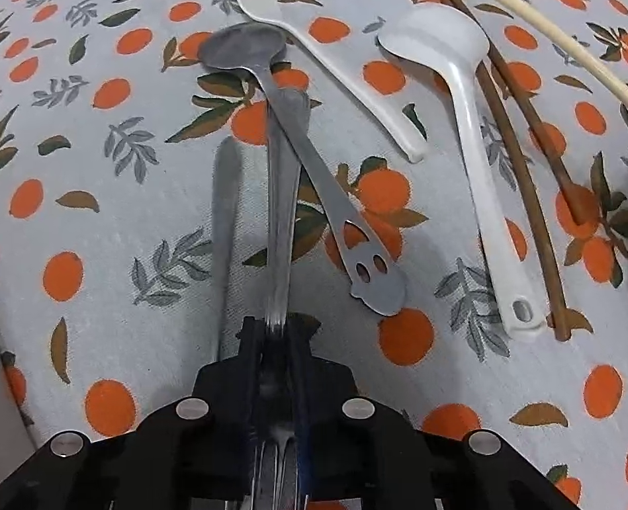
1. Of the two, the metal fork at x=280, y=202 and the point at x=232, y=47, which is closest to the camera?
the metal fork at x=280, y=202
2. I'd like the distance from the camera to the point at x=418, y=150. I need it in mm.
Close to 155 mm.
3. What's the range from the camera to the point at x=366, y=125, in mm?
Maybe 164 mm.
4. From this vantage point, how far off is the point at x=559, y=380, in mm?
Depth: 127 mm.
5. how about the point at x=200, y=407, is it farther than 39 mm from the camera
Yes.
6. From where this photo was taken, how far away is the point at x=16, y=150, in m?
The point at x=16, y=150 sits about 0.165 m away.
